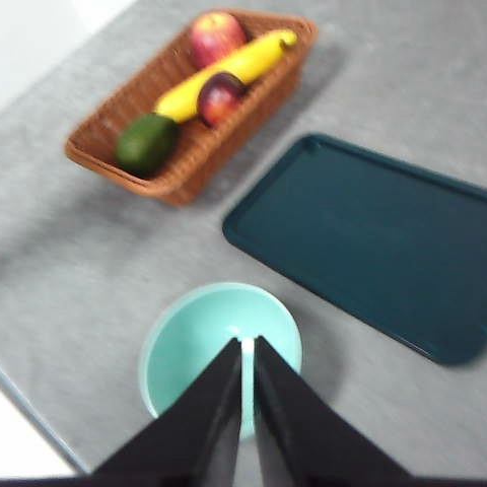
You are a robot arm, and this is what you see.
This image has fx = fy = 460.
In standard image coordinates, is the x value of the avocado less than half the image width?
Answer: yes
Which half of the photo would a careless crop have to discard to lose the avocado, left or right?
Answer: left
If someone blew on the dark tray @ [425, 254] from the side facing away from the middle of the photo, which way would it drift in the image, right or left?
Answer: left
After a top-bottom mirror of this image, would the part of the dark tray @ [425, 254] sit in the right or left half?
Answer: right
